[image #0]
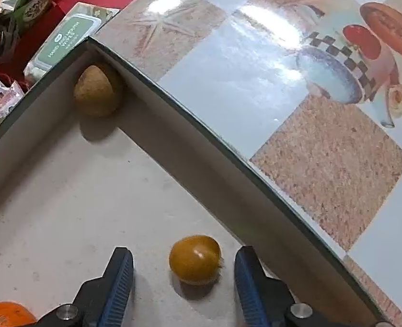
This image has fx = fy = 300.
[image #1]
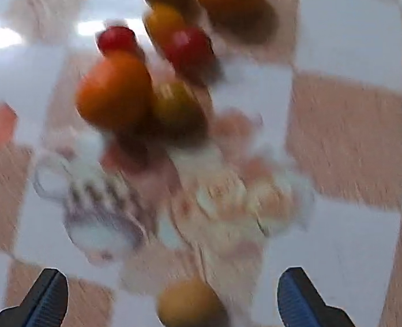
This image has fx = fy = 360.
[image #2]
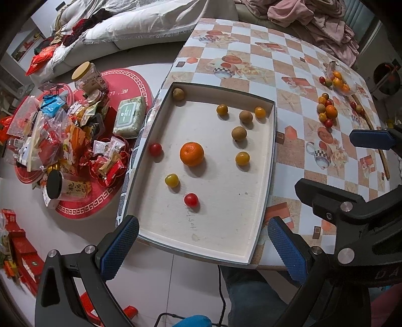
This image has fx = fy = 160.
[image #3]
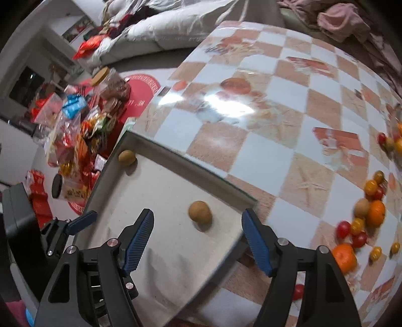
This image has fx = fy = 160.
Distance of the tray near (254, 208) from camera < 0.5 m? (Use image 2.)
Yes.
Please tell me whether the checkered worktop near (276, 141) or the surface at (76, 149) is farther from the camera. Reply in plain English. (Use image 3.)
From the camera's viewpoint, the farther of the checkered worktop near (276, 141) and the surface at (76, 149) is the surface at (76, 149).
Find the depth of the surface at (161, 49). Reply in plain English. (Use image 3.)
The distance between the camera and the surface at (161, 49) comes out to 1.077 m.
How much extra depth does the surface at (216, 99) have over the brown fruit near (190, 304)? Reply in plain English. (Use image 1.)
How much farther the surface at (216, 99) is than the brown fruit near (190, 304) from the camera: 0.041 m.
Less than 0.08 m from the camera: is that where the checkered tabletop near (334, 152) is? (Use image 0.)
No.
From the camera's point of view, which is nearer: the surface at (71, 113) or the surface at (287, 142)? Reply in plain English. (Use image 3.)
Checking the surface at (71, 113) against the surface at (287, 142), the one with less depth is the surface at (287, 142).
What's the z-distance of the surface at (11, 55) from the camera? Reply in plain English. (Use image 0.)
The distance from the camera to the surface at (11, 55) is 0.350 m.
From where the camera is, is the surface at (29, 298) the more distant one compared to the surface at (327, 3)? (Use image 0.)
No.
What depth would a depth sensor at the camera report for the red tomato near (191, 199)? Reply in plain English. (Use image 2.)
The red tomato near (191, 199) sits 0.231 m from the camera.
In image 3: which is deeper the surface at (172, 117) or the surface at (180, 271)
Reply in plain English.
Comparing how far the surface at (172, 117) and the surface at (180, 271) are from the camera, the farther is the surface at (172, 117).
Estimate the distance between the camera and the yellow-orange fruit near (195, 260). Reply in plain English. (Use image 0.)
The distance between the lens and the yellow-orange fruit near (195, 260) is 0.110 m.
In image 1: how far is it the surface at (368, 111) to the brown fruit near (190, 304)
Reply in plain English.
From the surface at (368, 111) to the brown fruit near (190, 304) it is 0.128 m.
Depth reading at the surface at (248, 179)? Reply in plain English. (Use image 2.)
The camera sees the surface at (248, 179) at a depth of 0.253 m.
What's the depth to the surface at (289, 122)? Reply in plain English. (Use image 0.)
The surface at (289, 122) appears at a camera distance of 0.142 m.
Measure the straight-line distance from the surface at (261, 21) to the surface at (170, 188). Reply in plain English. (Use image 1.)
A string stretched from the surface at (261, 21) to the surface at (170, 188) would measure 0.105 m.
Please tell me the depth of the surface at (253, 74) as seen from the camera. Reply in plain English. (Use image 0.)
The distance between the camera and the surface at (253, 74) comes out to 0.151 m.
